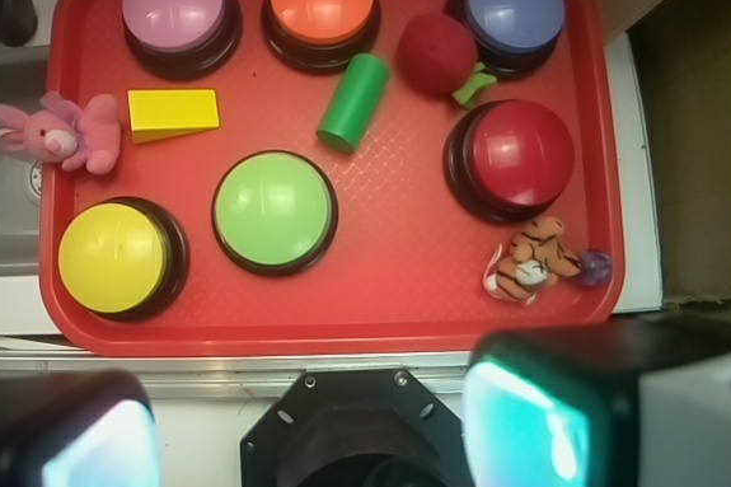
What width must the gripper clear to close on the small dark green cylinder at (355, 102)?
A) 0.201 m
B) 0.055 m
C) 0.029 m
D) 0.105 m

C

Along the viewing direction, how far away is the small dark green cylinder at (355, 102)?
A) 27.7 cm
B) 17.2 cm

A

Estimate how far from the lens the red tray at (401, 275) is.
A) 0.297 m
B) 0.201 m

A

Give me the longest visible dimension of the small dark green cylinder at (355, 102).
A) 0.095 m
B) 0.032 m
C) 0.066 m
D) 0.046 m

C

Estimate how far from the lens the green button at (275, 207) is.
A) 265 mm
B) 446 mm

A

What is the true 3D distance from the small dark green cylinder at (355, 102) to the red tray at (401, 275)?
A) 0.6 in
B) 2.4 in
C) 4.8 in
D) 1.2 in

C

